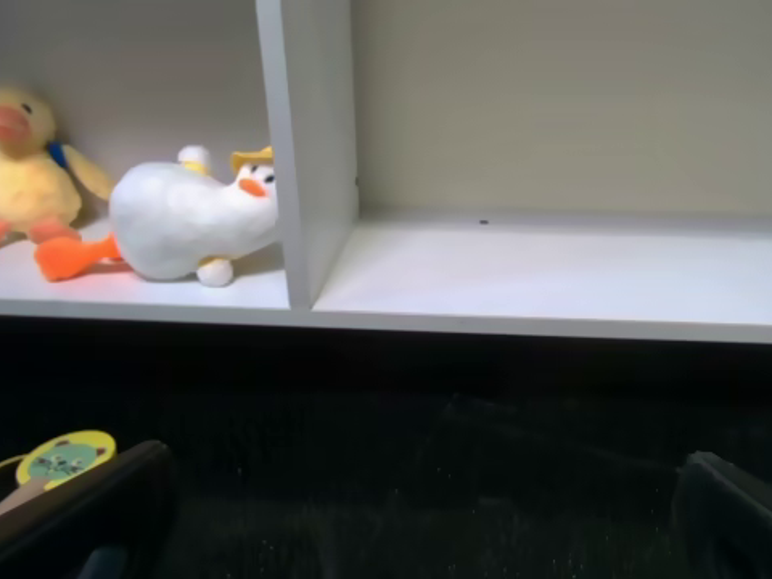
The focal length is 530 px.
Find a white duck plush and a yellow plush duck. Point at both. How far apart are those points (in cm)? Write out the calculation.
White duck plush: at (192, 222), depth ≈ 34.1 cm
Yellow plush duck: at (31, 201), depth ≈ 39.0 cm
Offset in the image plane ≈ 14.4 cm
Depth offset = 39.0 − 34.1 = 4.9 cm
Total distance = √(offset in the image plane² + depth offset²) = √(14.4² + 4.9²) = 15.2 cm
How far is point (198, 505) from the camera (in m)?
0.298
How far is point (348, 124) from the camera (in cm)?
43.0
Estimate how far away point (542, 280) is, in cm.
36.6
